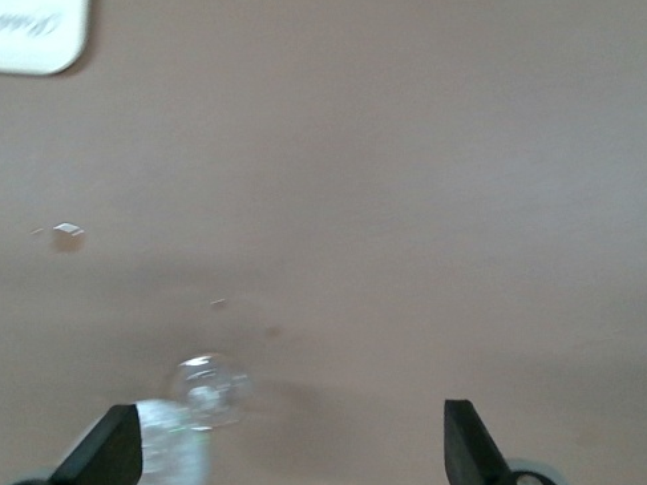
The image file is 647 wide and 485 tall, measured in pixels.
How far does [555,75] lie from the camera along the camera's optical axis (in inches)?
16.78

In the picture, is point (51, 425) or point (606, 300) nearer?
point (606, 300)

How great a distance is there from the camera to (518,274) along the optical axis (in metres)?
0.436

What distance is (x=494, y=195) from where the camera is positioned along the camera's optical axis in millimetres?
435

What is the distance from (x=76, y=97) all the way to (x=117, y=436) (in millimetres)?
412

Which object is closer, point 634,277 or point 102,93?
point 634,277

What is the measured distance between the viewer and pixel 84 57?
459 mm

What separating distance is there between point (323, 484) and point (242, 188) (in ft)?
0.887

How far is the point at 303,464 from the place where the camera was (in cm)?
45.9

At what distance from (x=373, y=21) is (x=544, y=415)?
367 millimetres

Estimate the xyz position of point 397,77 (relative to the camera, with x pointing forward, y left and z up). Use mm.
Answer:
(437, -64, 142)

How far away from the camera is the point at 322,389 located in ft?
1.491

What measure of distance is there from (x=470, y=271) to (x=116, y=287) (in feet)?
1.031

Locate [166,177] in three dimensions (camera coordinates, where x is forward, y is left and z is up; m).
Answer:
(0.458, 0.140, 0.058)

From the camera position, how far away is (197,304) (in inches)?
18.11

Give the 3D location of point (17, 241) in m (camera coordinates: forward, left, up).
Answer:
(0.472, 0.281, 0.001)

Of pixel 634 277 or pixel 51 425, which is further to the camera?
pixel 51 425

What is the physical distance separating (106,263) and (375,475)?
0.303 m

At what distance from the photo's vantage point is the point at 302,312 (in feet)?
1.486

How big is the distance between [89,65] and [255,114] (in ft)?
0.526

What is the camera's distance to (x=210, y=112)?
45.2 cm
